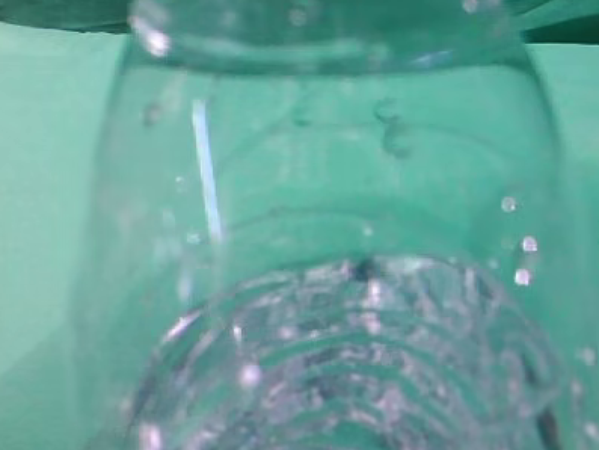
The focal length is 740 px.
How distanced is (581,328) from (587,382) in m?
0.02

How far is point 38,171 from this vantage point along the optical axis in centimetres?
41.2

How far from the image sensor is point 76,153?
1.388 feet

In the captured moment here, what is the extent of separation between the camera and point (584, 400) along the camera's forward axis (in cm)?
21.8

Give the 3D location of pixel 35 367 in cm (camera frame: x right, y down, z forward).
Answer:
(-9.4, 5.1, 27.3)

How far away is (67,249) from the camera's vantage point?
0.34 metres

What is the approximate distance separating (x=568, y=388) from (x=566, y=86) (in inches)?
8.29

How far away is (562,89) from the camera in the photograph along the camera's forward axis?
383 millimetres

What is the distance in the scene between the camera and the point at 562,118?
0.36 meters

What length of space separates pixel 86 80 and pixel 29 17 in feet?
0.77

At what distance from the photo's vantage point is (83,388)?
0.26 metres

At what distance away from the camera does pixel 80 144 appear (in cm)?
43.2

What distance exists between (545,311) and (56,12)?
573mm

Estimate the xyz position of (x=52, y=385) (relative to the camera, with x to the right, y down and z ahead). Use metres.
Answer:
(-0.086, 0.056, 0.263)

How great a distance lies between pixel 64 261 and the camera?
32.9cm

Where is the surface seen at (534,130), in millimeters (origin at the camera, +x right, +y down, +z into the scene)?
(114, -46, 353)

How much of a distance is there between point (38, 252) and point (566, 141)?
0.25 metres
